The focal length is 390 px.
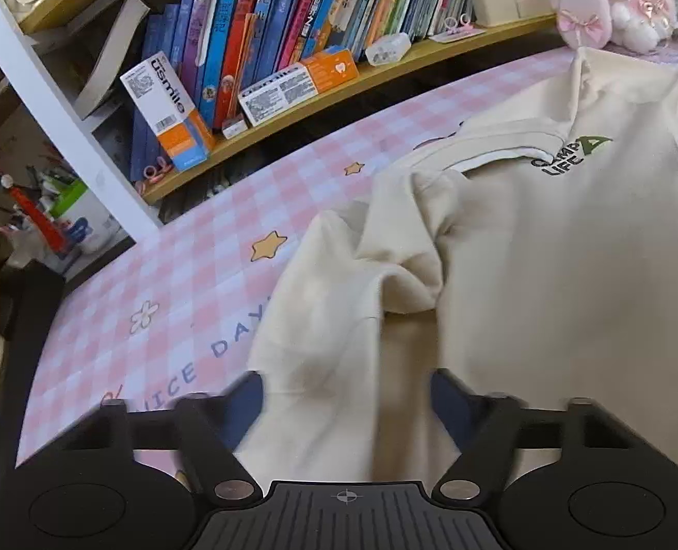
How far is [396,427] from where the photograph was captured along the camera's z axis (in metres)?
0.18

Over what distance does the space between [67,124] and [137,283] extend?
0.21 metres

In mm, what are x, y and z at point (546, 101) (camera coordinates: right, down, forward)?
(195, -166, 300)

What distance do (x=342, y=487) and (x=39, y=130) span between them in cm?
75.3

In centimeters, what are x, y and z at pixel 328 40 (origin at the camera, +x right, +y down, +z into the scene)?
(-1.5, -30.7, 43.9)

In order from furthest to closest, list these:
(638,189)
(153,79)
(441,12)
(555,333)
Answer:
(441,12), (153,79), (638,189), (555,333)

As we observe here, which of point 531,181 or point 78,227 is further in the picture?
point 78,227

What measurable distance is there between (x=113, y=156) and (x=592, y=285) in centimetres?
53.8

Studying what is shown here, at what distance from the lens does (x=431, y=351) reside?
199 millimetres

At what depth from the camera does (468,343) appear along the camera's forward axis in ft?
0.64

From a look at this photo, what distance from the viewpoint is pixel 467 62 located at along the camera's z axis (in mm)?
435

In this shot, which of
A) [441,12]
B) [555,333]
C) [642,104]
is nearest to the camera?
[555,333]

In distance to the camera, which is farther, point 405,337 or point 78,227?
point 78,227

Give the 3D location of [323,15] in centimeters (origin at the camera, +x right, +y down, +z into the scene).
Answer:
(-2.1, -32.7, 40.6)

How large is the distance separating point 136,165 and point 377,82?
0.33m

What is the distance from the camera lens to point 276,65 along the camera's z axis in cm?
43.7

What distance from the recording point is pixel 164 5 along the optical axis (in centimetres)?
36.3

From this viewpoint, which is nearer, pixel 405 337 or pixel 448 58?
pixel 405 337

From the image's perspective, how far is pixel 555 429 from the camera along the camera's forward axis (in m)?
0.08

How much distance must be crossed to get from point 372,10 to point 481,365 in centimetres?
46.2

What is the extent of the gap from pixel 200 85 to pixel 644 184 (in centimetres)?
48.7

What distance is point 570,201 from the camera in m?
0.23

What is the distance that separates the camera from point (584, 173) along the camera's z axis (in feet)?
0.78
